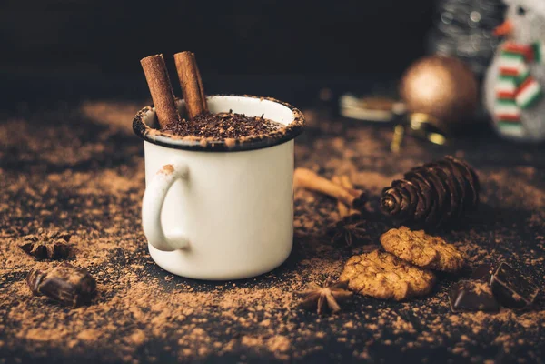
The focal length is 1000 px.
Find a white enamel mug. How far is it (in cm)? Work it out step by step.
Position in the image: (220, 196)
Endpoints: (185, 276), (262, 97)
Size in pixels = sqrt((262 - 185)^2 + (276 - 97)^2) = 195 px
Physical size: about 9.9 cm
Depth = focal length * physical size / size in pixels = 1000 * 9.9 / 195 = 50.8 cm
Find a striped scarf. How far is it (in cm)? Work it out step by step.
Position in the image: (516, 84)
Endpoints: (508, 132), (523, 45)
Size in pixels = sqrt((523 - 508)^2 + (132 - 45)^2) = 88 px
Physical size: about 6.4 cm
Depth = focal length * physical size / size in pixels = 1000 * 6.4 / 88 = 72.7 cm
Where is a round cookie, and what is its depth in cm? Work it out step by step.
Position in the image: (386, 277)
Endpoints: (343, 270), (432, 284)
Size in pixels = sqrt((432 - 343)^2 + (284 - 270)^2) = 90 px
Physical size: about 4.7 cm
Depth = focal length * physical size / size in pixels = 1000 * 4.7 / 90 = 52.2 cm
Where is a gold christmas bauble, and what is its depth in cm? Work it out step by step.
Position in the image: (440, 91)
Endpoints: (407, 70), (474, 113)
Size in pixels = sqrt((474 - 407)^2 + (113 - 70)^2) = 80 px
Physical size: about 5.9 cm
Depth = focal length * physical size / size in pixels = 1000 * 5.9 / 80 = 73.8 cm
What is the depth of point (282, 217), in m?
0.532
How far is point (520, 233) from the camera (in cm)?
59.6
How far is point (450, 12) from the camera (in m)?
0.817
